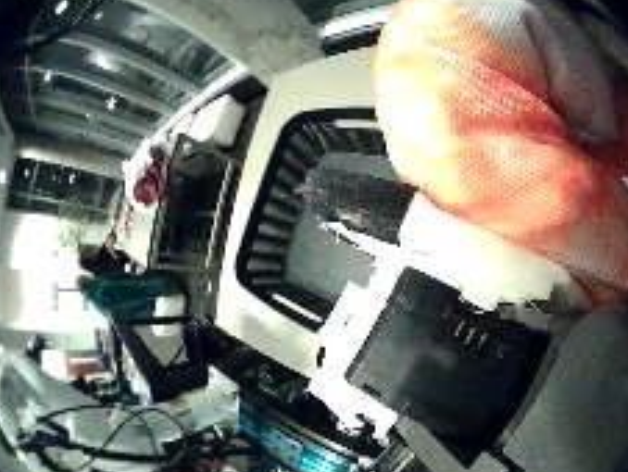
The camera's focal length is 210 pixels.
Question: Where along the depth axis is the spot at (343, 95), counting from the camera? Round it.
Answer: 0.5 metres

Question: Looking at this photo, what's the depth of the spot at (168, 123)? Round it.
Answer: 2.8 metres

Question: What is the direct line distance between the spot at (168, 123) and the spot at (209, 345)? Round it.
Answer: 3.5 metres

Question: Between the spot at (162, 126) and the spot at (170, 412), what's the distance? Round it.
Answer: 4.4 metres

